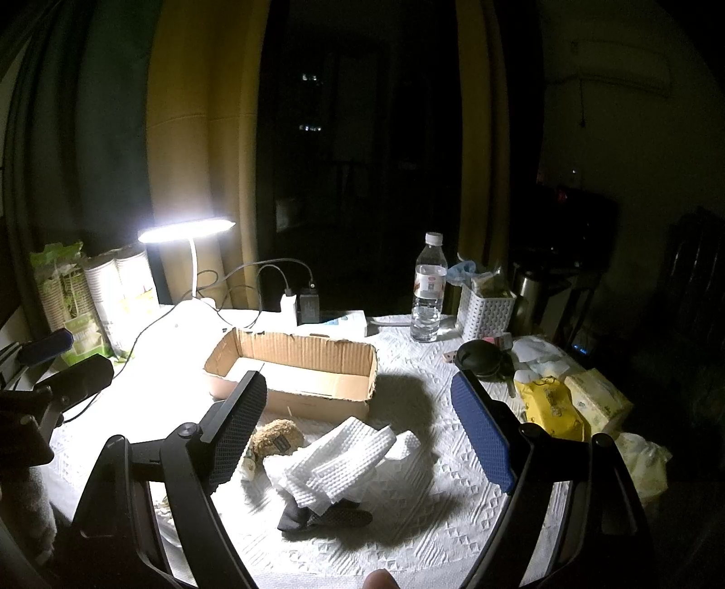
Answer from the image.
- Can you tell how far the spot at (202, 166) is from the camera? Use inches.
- 21.0 inches.
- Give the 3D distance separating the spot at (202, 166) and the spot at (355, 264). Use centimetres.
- 59.0 centimetres.
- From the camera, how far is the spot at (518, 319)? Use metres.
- 0.554 metres.
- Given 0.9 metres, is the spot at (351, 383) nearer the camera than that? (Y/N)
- Y.
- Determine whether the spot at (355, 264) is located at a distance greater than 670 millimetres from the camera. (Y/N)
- Y.
